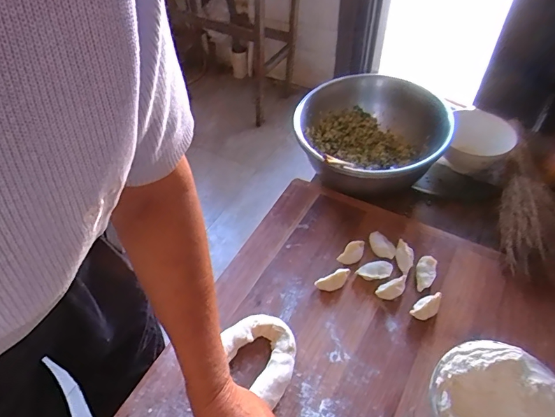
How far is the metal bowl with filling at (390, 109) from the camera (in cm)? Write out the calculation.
Edge pixels: (293, 128), (454, 128)
True size ≈ 29.5 cm
Size in the image = 454 - 293 = 161 px
Focal length ≈ 410 px
Depth = focal length × true size / size in the image = 410 × 29.5 / 161 = 75.1 cm
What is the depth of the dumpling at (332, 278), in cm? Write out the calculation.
Edge pixels: (316, 287), (350, 270)
True size ≈ 5.4 cm
Size in the image = √((350 - 316)² + (287 - 270)²) = 38 px
Depth = focal length × true size / size in the image = 410 × 5.4 / 38 = 58.3 cm
